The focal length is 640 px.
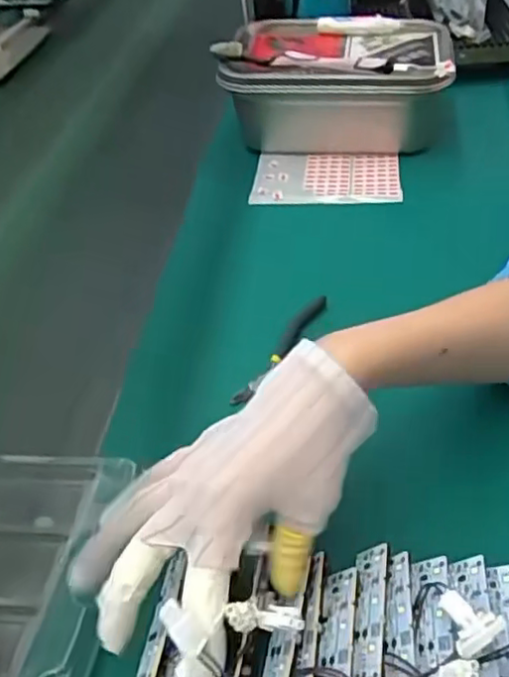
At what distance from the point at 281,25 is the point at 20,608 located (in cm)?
65.9

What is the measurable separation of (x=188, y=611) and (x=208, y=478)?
5.9 cm

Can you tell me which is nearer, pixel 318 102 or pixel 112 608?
pixel 112 608

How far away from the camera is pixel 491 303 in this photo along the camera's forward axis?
14.74 inches

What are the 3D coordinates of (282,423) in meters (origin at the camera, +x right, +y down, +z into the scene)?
(0.014, 0.040, 0.297)

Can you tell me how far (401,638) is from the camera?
30.8 cm

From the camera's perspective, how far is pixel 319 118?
2.200 feet

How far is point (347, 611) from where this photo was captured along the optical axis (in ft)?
1.06

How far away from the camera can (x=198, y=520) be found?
299 mm

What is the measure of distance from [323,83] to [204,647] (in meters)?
0.54

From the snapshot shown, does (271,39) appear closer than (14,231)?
Yes

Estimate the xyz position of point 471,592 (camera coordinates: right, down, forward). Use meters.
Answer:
(0.114, 0.134, 0.317)

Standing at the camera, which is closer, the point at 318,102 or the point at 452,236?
the point at 318,102

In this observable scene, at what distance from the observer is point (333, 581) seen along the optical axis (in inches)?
13.45

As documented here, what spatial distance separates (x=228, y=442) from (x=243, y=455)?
0.01 metres

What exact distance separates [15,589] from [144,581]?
0.344ft

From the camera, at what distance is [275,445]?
0.29m

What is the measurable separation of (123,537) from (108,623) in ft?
0.14

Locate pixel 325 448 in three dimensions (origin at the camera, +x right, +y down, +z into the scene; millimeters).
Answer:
(35, 54, 304)

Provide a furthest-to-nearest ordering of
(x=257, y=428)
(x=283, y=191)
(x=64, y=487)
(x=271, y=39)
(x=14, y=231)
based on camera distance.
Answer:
1. (x=14, y=231)
2. (x=271, y=39)
3. (x=283, y=191)
4. (x=64, y=487)
5. (x=257, y=428)

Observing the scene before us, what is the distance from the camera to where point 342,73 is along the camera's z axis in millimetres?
648

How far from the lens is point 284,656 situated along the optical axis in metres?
0.30

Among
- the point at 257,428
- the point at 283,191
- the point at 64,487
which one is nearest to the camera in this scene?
the point at 257,428
